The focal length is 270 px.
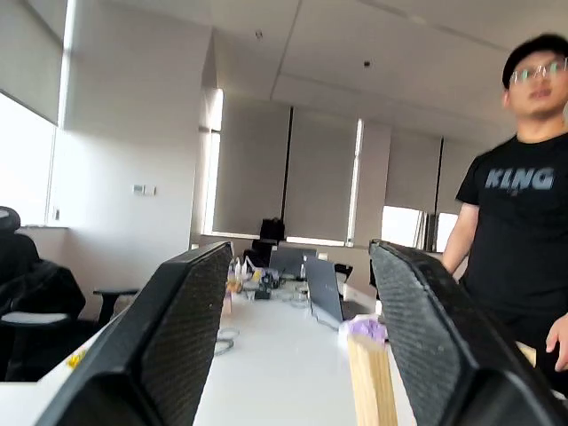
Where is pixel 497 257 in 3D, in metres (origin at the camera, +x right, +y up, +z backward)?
(0.679, -0.090, -0.903)

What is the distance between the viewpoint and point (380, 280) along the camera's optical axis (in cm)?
9.0

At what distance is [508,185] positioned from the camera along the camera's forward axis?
865 mm

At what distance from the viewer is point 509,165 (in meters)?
0.880

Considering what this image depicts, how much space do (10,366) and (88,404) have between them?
5.283 ft

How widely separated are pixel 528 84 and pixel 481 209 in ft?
1.296

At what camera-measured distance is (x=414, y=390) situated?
2.73 inches

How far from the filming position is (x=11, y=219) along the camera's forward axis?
1.362m

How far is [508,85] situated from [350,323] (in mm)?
919

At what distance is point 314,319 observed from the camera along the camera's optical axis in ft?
3.417

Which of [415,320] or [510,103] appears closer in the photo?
[415,320]

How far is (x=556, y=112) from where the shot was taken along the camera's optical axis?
0.782 m

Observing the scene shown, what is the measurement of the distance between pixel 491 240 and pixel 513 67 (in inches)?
22.10

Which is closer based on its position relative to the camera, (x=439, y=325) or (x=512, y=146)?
(x=439, y=325)

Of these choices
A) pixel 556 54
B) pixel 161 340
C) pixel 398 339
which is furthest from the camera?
pixel 556 54

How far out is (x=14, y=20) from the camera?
1514mm

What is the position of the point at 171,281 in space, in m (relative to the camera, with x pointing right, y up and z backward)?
(-0.030, -0.012, -0.065)

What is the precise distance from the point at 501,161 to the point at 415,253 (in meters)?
1.086

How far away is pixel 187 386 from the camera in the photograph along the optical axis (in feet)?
0.219

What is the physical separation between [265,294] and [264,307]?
6.38 inches

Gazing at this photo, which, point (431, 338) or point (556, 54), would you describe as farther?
point (556, 54)

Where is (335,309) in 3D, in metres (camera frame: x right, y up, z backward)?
(0.162, -0.302, -1.034)

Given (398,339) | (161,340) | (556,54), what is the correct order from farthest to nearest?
(556,54), (398,339), (161,340)
